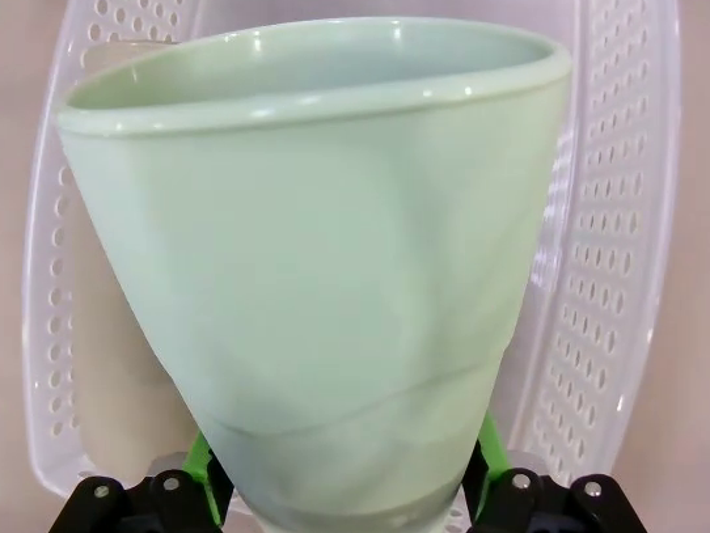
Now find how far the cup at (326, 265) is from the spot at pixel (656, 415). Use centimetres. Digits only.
20.3
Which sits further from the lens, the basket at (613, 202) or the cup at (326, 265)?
basket
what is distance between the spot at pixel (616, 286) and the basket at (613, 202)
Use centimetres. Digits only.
3.2
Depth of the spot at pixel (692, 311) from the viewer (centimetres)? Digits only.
17.7
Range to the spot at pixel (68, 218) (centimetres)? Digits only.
16.4
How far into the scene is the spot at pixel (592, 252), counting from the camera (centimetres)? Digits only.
16.1
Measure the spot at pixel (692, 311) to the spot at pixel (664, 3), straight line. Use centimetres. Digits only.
13.6
